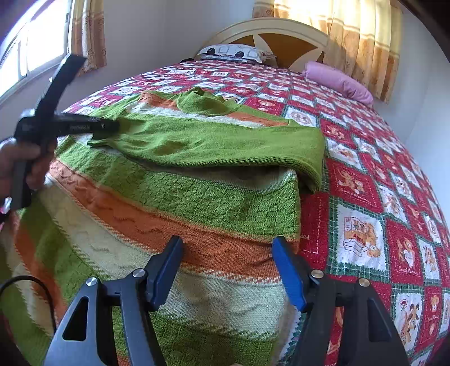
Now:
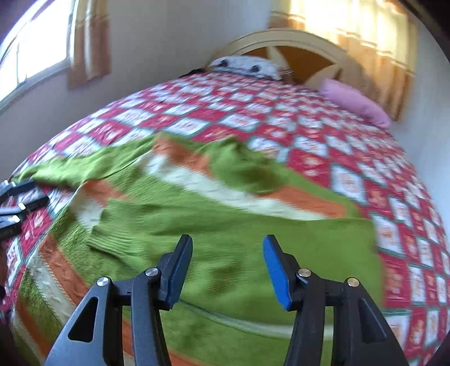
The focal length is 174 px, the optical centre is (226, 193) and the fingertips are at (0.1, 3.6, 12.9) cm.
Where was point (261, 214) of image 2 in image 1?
[210, 122]
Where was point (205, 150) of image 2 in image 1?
[176, 97]
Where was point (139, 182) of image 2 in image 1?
[125, 117]
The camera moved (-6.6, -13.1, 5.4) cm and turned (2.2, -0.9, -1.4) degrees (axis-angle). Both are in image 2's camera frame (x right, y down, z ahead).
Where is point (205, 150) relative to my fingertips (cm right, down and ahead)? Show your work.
In image 1: (176, 97)
Lens distortion: too large to triangulate
Estimated depth ≈ 28.9 cm
Right of the camera ≈ -3.6 cm
Down from the camera ≈ -7.4 cm
From the fingertips = (right, down, depth) - fingertips = (-3.6, -7.4, 28.9) - (0.1, 3.6, 12.9) = (-3.7, -11.0, 16.0) cm
Is that point where the fingertips would close? no
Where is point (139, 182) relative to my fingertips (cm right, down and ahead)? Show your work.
In image 1: (125, 117)
Lens distortion: too large to triangulate
Estimated depth ≈ 23.4 cm
Right of the camera ≈ -12.9 cm
Down from the camera ≈ -1.7 cm
From the fingertips = (right, down, depth) - fingertips = (-12.9, -1.7, 23.4) - (0.1, 3.6, 12.9) = (-13.0, -5.3, 10.5) cm
Is that point where the fingertips would close? no
